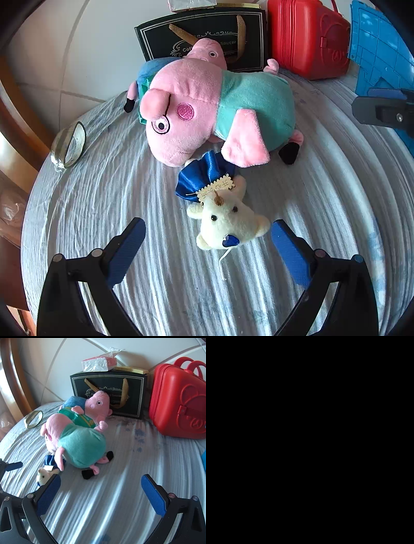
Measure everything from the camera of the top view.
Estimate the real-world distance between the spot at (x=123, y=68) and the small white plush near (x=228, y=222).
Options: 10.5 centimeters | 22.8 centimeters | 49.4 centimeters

49.4 centimeters

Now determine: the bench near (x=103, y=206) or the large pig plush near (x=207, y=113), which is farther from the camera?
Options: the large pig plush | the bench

the bench

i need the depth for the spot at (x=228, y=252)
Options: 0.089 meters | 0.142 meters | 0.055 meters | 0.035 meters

0.142 meters

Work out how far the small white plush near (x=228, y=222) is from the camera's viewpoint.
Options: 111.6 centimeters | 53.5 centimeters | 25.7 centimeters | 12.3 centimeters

12.3 centimeters

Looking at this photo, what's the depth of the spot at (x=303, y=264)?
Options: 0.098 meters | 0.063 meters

0.063 meters

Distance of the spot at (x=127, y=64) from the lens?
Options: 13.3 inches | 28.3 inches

13.3 inches

